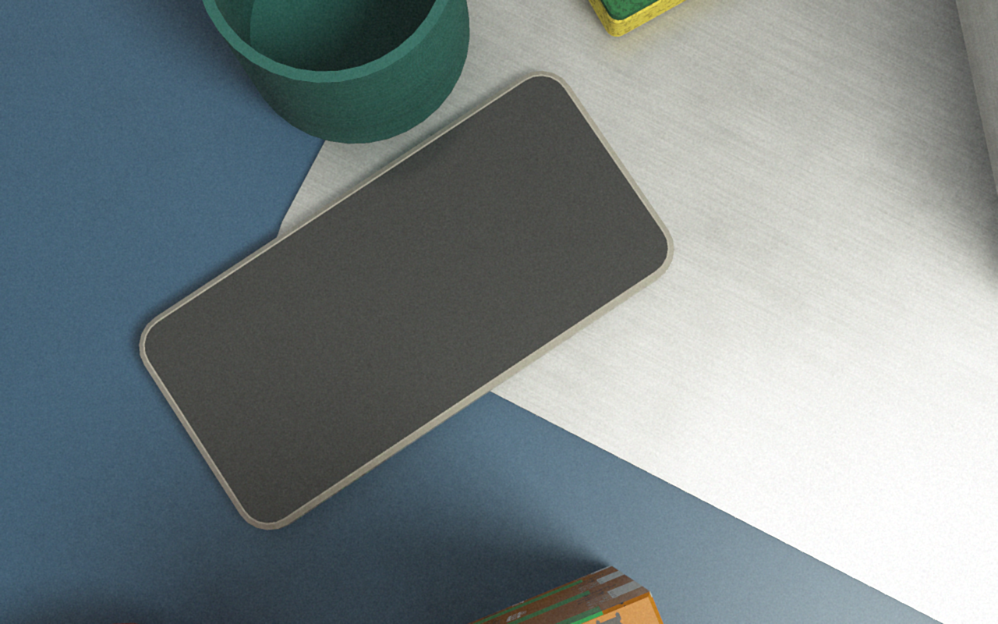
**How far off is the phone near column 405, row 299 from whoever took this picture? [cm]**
54.1 centimetres

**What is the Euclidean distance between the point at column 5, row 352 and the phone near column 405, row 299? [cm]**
12.5 centimetres

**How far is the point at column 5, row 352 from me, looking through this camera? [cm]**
55.3 centimetres

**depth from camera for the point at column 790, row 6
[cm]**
55.7 centimetres

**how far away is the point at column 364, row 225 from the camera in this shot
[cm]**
54.4 centimetres

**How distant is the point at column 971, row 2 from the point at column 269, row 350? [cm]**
23.4 centimetres

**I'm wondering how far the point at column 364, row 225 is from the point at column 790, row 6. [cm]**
14.8 centimetres

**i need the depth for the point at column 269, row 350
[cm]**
54.0 centimetres

